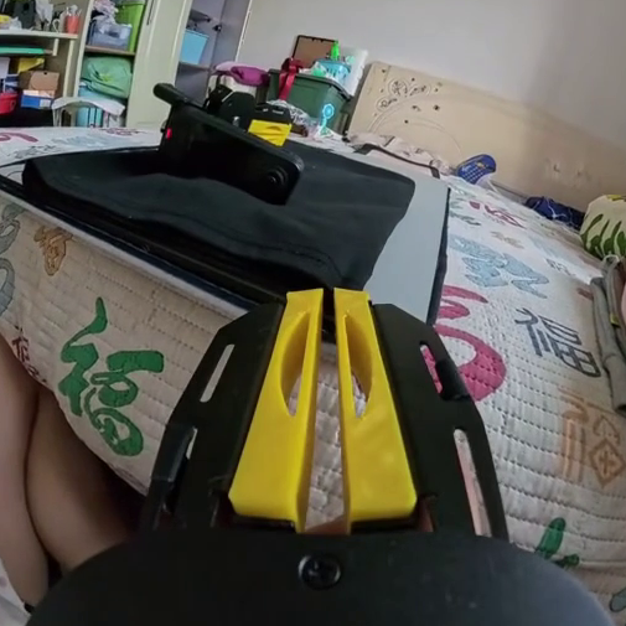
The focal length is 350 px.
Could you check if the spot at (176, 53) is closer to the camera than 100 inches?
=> no
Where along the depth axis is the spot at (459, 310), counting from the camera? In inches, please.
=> 22.3 inches
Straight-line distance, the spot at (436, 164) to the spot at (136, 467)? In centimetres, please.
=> 457.7 centimetres
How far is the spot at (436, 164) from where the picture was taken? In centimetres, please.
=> 408.0 centimetres
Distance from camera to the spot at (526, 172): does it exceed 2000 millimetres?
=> yes
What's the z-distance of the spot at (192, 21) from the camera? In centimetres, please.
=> 447.7 centimetres
